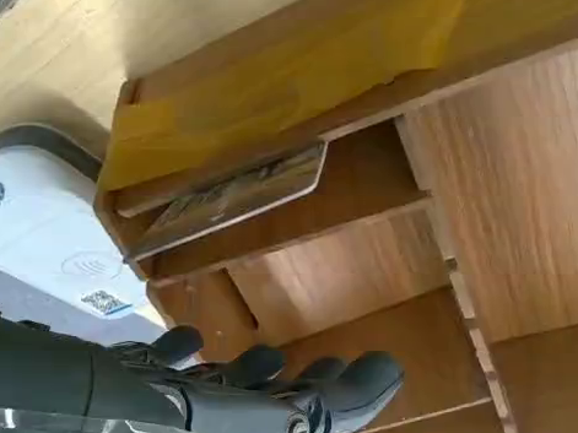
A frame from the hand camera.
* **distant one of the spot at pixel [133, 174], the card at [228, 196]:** the spot at pixel [133, 174]
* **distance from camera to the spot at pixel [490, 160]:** 7.6 inches
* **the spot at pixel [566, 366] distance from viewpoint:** 8.7 inches
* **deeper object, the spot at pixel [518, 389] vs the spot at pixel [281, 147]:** the spot at pixel [518, 389]
